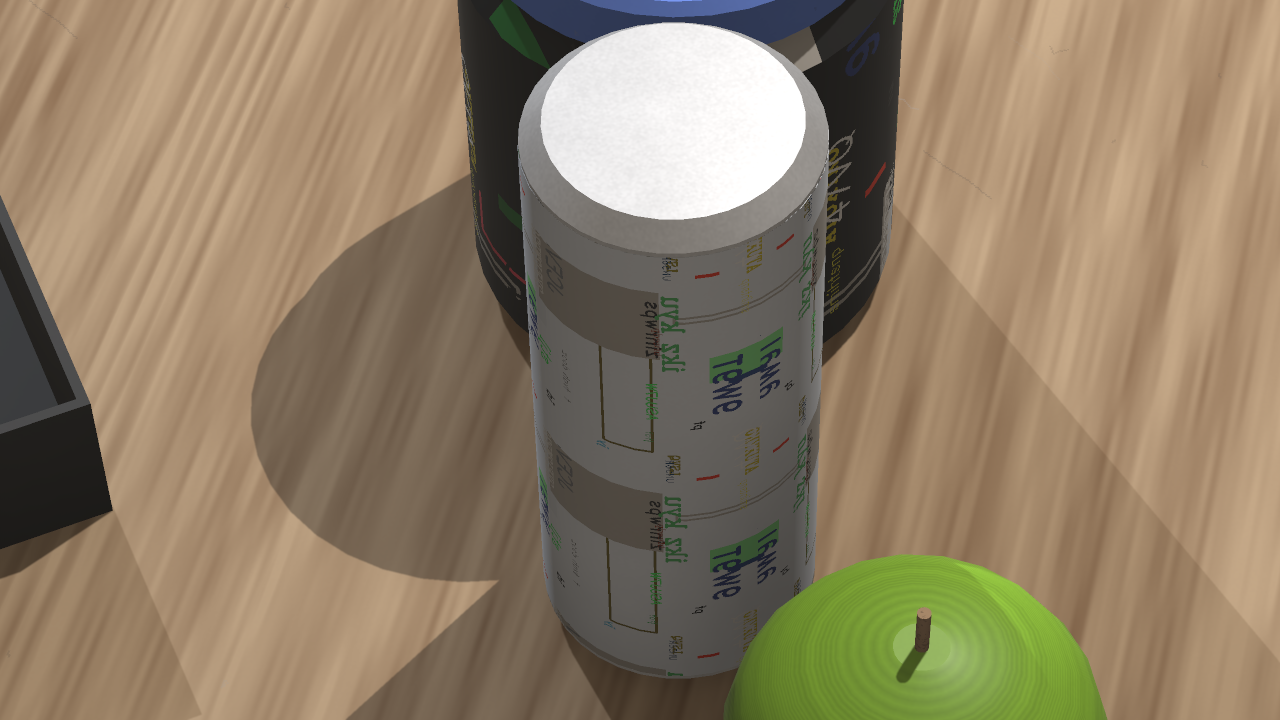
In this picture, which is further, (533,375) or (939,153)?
(939,153)

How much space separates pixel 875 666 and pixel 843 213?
123 millimetres

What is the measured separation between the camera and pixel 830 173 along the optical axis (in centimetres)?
73.8

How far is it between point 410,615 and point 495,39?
11.5 cm

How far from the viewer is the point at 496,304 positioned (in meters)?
0.794

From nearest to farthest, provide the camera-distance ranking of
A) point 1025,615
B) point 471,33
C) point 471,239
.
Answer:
point 1025,615 → point 471,33 → point 471,239

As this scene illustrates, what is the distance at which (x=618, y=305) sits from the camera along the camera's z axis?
2.115 feet

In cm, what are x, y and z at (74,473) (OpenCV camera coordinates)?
(-11.1, 2.2, 74.9)

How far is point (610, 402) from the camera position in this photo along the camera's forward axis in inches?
26.25

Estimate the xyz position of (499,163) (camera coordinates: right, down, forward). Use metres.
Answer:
(-0.028, -0.039, 0.748)

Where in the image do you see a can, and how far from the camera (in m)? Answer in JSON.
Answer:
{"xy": [675, 339], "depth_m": 0.649}

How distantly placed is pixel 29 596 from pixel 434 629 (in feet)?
0.264

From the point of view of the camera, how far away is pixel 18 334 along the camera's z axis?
30.99 inches

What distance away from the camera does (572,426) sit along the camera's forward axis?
0.681 meters

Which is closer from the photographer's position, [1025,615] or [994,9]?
[1025,615]

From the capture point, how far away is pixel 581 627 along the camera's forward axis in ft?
2.395

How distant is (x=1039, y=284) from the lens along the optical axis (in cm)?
79.5

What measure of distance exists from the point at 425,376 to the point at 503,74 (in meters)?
0.084
